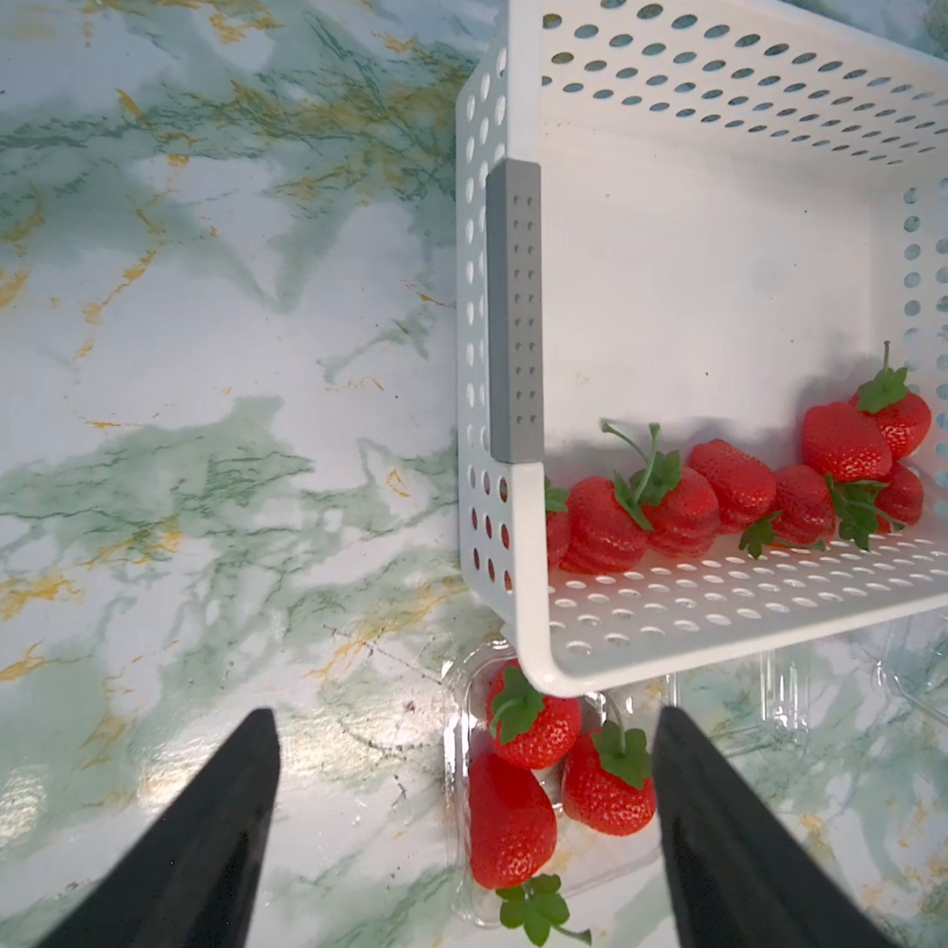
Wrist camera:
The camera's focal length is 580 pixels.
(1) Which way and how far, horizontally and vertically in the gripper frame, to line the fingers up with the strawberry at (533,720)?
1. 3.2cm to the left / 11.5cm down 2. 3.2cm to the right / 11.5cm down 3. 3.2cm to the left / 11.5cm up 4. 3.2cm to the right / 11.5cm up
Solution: 2. 3.2cm to the right / 11.5cm down
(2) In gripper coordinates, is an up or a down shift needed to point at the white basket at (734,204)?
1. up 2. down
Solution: 1. up
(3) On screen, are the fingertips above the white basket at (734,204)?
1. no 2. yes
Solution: 1. no
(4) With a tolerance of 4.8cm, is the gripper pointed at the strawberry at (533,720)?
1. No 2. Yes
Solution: 1. No
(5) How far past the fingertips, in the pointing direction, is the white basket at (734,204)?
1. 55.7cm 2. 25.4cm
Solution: 2. 25.4cm
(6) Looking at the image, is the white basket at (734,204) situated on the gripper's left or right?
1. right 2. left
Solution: 1. right
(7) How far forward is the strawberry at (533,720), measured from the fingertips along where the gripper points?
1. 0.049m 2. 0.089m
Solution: 2. 0.089m
